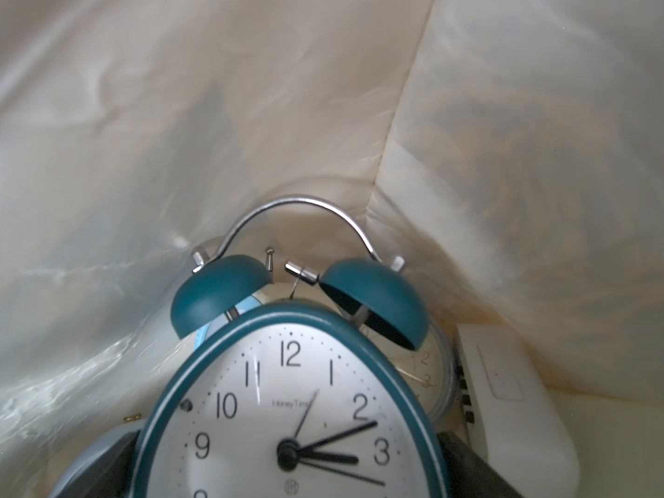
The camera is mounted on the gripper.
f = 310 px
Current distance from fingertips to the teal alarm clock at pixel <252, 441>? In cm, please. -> The teal alarm clock at pixel <252, 441> sits 1.7 cm from the gripper's fingertips.
